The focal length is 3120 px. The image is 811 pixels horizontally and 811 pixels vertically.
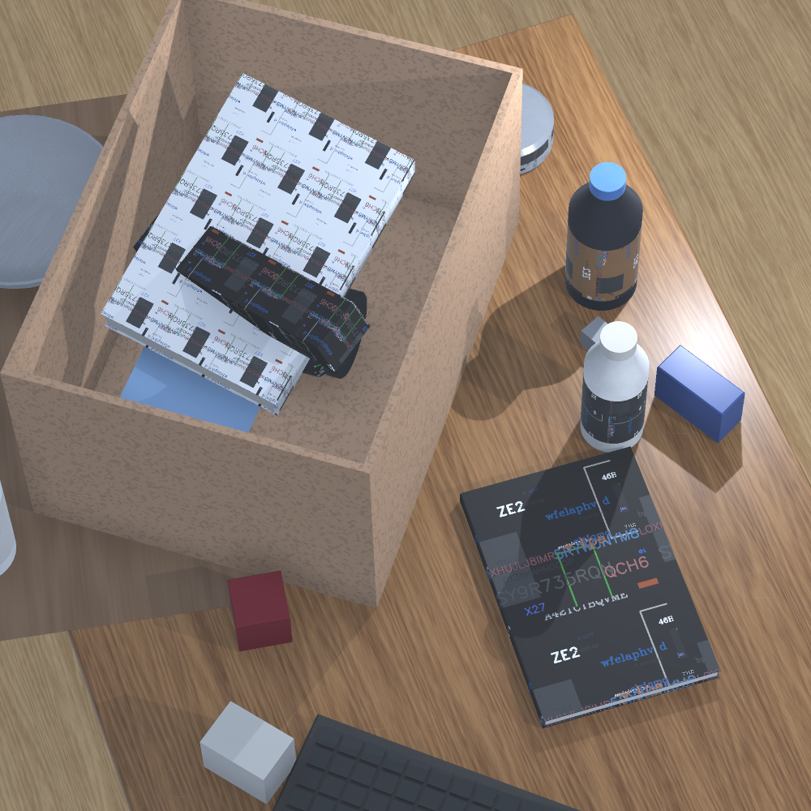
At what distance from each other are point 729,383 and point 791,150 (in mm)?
970

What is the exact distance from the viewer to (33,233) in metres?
2.73

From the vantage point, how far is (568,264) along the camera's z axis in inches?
104.99

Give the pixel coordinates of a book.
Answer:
(275, 208)

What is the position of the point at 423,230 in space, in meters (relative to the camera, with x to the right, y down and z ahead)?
(0.016, -0.153, 2.731)

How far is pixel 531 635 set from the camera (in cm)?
251.3

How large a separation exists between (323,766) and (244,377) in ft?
1.02

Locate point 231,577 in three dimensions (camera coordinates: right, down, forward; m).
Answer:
(-0.143, 0.141, 2.560)

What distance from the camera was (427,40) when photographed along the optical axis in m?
3.60

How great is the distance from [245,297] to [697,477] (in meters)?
0.43

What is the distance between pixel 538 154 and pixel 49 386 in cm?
56.4

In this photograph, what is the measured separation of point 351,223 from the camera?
2.49 meters

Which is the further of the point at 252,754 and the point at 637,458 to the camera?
the point at 637,458

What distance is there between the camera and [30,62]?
3.59 m

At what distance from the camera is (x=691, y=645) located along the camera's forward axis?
2.51 metres

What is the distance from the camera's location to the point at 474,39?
3.60 meters

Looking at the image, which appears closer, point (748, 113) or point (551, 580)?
point (551, 580)

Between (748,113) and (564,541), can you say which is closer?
(564,541)
